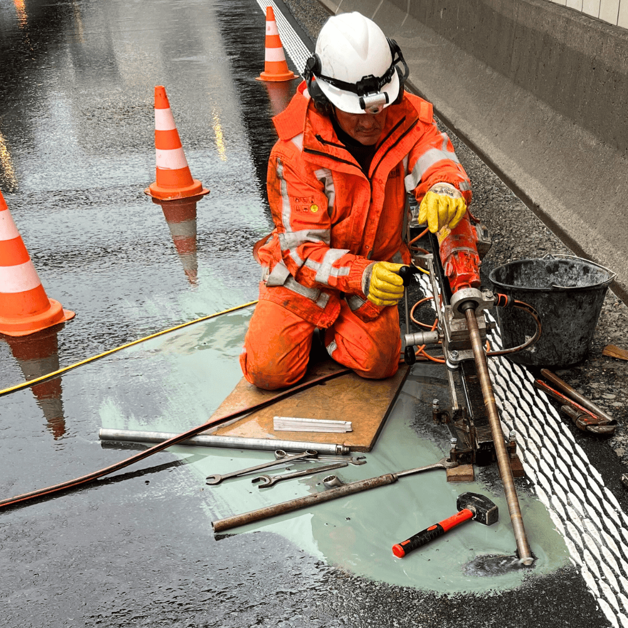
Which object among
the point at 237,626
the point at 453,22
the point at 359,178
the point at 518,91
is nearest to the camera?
the point at 237,626

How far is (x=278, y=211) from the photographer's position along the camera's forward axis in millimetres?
3639

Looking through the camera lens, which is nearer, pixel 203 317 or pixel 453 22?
pixel 203 317

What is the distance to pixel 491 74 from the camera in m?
6.21

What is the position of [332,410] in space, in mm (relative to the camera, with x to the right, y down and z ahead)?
(79, 418, 3579)

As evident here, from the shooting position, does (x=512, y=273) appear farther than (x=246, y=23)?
No

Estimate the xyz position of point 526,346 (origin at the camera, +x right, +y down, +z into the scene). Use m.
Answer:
(0.88, 0.14, 3.45)

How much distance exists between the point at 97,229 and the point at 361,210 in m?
2.81

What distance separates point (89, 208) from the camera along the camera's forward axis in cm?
617

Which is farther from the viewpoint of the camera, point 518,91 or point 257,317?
point 518,91

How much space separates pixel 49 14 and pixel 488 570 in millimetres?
15008

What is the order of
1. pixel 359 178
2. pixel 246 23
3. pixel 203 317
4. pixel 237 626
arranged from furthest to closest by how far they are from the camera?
pixel 246 23
pixel 203 317
pixel 359 178
pixel 237 626

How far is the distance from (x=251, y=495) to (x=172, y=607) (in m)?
0.60

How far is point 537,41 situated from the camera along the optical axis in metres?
5.33

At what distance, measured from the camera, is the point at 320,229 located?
3523 mm

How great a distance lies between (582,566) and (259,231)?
3.51 meters

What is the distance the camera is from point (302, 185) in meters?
3.51

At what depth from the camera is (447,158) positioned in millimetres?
3526

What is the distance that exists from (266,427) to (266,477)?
14.6 inches

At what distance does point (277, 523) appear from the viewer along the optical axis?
2.91m

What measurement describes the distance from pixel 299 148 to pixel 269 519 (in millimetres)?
1549

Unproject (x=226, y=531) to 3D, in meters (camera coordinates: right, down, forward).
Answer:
(-0.30, 0.76, 2.88)

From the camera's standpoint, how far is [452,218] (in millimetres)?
3253
